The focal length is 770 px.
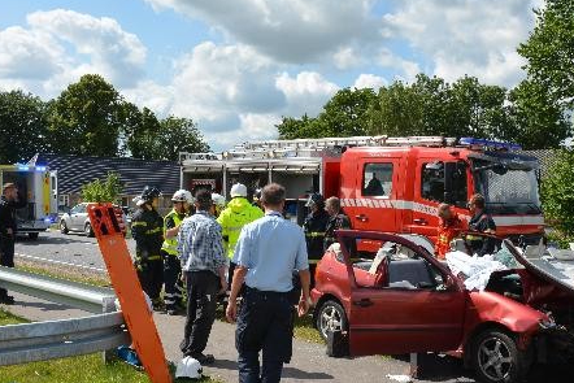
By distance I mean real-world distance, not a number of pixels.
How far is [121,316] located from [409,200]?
8.18m

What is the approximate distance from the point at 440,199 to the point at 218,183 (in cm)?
638

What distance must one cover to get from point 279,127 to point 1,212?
210 ft

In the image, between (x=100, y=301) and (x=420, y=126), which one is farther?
(x=420, y=126)

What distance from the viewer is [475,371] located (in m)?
7.47

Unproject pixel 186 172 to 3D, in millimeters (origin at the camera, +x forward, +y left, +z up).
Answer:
(19019, 2447, 467)

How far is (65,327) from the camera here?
262 inches

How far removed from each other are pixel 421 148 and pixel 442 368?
6887 millimetres

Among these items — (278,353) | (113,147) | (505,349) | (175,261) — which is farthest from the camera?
(113,147)

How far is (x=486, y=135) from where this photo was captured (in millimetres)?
68078

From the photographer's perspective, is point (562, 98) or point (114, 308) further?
point (562, 98)

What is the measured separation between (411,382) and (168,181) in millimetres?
53212

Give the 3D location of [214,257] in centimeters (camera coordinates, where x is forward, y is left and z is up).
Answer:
(785, 73, -68)

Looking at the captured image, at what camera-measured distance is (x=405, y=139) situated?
15.0 metres

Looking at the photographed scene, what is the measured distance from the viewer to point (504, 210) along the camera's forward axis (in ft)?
45.8

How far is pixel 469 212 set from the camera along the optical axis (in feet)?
43.4

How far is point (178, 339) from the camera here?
928cm

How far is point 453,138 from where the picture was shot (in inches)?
577

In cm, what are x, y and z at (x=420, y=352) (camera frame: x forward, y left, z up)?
(747, -132, -160)

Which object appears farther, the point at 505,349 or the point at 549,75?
the point at 549,75

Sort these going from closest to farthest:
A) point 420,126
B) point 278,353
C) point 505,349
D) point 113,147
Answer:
1. point 278,353
2. point 505,349
3. point 420,126
4. point 113,147

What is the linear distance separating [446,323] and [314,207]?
3.71m

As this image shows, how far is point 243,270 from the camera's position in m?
5.95
